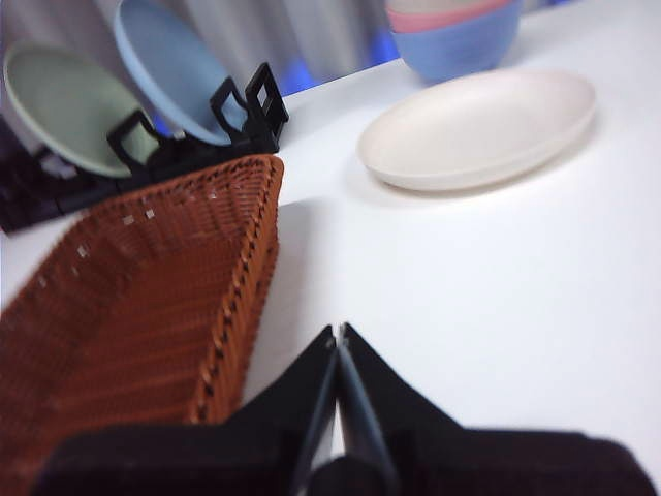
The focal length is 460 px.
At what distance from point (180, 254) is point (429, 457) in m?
0.410

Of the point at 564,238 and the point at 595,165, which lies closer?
the point at 564,238

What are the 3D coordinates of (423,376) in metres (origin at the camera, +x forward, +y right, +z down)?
(0.243, 0.044, 0.068)

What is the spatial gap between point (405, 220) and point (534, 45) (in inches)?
14.64

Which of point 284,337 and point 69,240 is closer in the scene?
point 284,337

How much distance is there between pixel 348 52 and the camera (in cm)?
74.9

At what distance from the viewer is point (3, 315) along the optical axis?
1.029 ft

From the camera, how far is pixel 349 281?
0.326 metres

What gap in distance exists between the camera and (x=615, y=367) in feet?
0.700

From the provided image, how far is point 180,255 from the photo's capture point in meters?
0.430

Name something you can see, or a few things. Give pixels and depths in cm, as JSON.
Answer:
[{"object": "white oval plate", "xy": [480, 126], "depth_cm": 44.4}, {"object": "basket", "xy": [134, 300], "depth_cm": 39.3}]

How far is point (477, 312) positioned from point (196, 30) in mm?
664

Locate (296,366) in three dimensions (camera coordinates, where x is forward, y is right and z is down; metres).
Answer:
(0.102, -0.009, 0.026)

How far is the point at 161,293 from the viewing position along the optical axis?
0.387 metres

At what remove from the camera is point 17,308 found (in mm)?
324

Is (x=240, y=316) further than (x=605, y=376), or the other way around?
(x=240, y=316)

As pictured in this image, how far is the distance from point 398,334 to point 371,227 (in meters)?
0.121

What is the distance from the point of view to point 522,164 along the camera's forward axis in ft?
1.119
